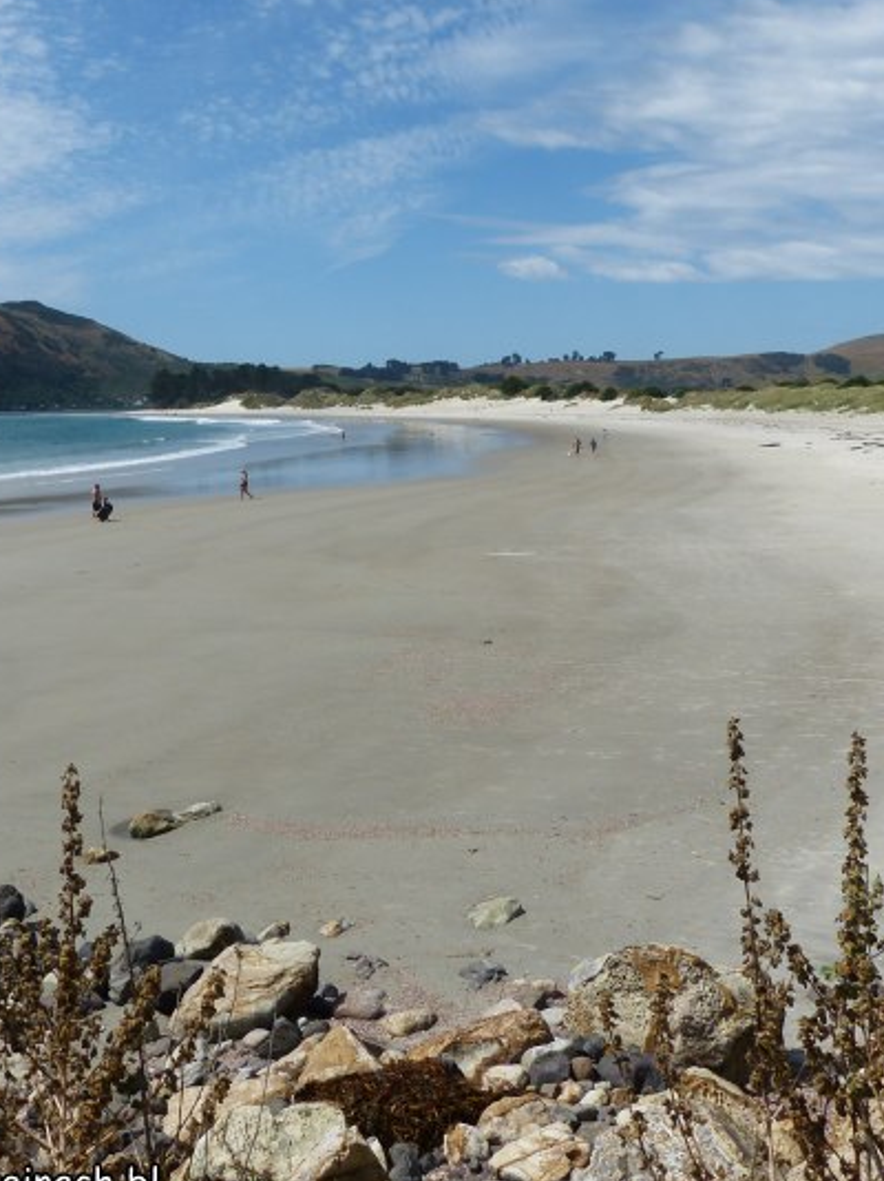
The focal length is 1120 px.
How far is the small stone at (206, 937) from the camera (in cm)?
616.8
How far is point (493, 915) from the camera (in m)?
6.531
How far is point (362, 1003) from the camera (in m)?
5.576
